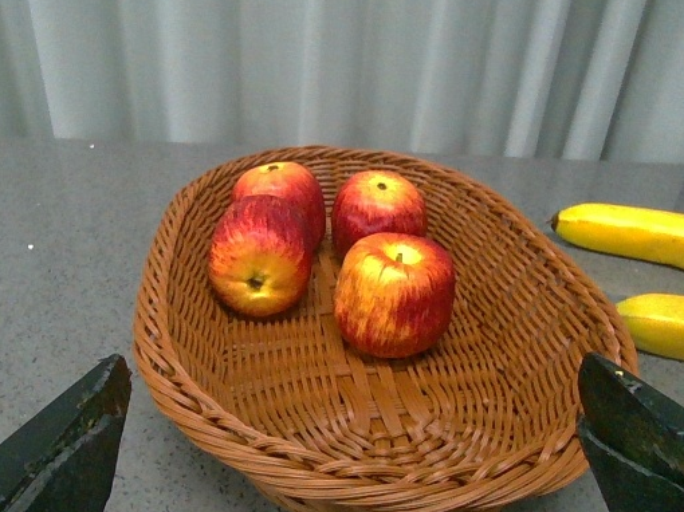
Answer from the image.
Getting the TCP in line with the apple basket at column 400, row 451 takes 1.6 inches to the right and 5.5 inches down.
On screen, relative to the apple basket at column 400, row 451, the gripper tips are higher.
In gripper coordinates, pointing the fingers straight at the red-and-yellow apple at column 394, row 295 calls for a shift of 1.7 inches to the right and 3.5 inches down.
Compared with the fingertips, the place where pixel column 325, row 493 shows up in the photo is lower.
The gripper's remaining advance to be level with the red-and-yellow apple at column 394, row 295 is 6.0 inches.
